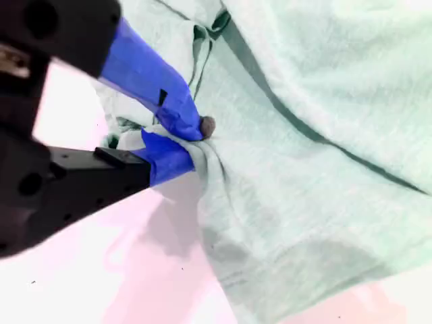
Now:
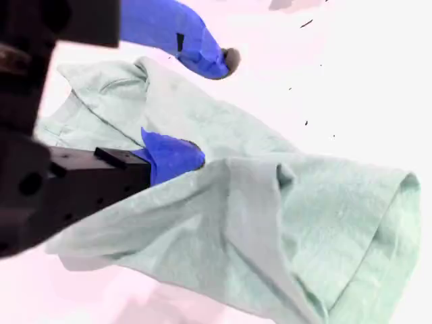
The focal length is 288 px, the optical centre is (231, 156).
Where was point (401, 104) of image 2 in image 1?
out of view
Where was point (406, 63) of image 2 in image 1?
out of view
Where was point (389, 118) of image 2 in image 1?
out of view
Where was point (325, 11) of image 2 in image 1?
out of view
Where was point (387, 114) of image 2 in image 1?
out of view
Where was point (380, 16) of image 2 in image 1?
out of view
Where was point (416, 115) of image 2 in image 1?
out of view
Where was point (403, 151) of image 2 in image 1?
out of view
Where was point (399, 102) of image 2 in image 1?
out of view
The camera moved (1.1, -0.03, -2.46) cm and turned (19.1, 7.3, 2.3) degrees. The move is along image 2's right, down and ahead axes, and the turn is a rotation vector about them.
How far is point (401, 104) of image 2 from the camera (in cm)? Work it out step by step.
Match in image 1: out of view, so can't triangulate
Estimated depth: about 17.6 cm
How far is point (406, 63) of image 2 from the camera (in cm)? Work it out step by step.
Match in image 1: out of view, so can't triangulate
Estimated depth: about 18.8 cm
